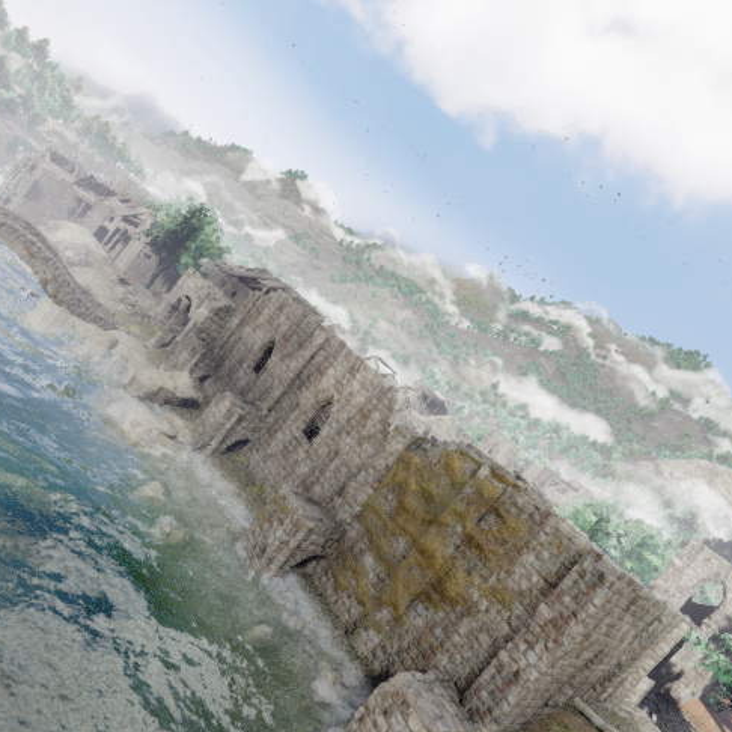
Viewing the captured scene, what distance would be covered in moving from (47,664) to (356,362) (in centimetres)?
1967

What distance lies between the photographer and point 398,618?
19886 millimetres

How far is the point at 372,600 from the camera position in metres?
21.1

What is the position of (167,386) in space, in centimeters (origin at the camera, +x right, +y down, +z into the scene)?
(-1320, 136, 3083)

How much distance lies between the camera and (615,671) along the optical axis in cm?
2338

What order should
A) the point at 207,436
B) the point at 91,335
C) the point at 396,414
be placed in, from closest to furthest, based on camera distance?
the point at 207,436, the point at 91,335, the point at 396,414

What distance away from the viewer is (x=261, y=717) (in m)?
15.1

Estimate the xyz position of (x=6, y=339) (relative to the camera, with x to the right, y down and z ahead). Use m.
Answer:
(-21.63, -1.57, 27.01)

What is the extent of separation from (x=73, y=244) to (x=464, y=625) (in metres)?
51.8

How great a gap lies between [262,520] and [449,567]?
856cm

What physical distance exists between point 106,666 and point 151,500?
9.08 m

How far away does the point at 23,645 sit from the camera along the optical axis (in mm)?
12350

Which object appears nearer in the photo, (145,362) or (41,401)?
(41,401)

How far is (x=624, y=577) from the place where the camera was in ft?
57.7

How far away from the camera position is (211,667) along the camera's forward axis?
15.7m

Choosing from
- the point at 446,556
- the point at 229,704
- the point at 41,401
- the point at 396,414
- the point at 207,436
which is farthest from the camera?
the point at 396,414

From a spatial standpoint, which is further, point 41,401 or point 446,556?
point 41,401

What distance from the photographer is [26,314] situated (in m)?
31.7

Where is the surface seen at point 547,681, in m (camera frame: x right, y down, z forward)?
(6.10, 10.78, 17.24)

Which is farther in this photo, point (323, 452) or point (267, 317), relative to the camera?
point (267, 317)

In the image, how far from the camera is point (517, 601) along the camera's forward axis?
1813 cm

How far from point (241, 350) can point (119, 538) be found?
19.0 m

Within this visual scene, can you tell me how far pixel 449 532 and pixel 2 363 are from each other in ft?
80.4
